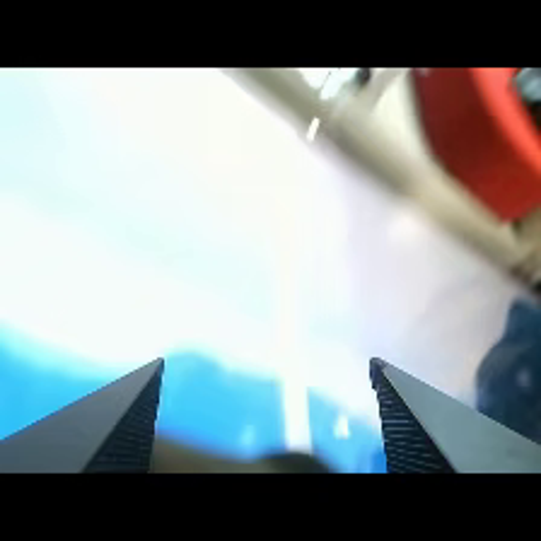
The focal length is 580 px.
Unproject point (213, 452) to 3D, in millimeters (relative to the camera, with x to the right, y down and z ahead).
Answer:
(-28, 125, 420)

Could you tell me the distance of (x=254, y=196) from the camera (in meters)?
0.64

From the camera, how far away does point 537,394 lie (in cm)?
83.1

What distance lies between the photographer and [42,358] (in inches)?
14.80

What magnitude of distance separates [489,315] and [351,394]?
0.41 meters

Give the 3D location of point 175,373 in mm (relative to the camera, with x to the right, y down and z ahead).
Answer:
(-58, 70, 438)

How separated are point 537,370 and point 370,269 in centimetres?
35.8

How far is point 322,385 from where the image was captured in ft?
1.78

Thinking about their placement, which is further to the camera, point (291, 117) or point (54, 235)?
point (291, 117)

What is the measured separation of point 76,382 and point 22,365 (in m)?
0.04

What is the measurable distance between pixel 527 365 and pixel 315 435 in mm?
512

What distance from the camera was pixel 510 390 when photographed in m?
0.79

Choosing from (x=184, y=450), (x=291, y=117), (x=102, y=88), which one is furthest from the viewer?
(x=291, y=117)

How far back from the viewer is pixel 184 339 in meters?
0.46

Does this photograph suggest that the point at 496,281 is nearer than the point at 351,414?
No

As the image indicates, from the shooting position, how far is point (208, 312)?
0.50 meters

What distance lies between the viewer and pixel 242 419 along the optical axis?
1.495 ft

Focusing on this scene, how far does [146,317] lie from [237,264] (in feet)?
0.44

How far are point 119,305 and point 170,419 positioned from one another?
94 millimetres

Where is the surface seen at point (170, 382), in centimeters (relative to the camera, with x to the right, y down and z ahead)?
(-6.1, 7.6, 43.0)

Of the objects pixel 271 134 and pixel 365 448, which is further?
pixel 271 134

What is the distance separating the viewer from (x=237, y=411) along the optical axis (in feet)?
1.50

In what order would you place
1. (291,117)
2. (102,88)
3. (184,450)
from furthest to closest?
(291,117) → (102,88) → (184,450)
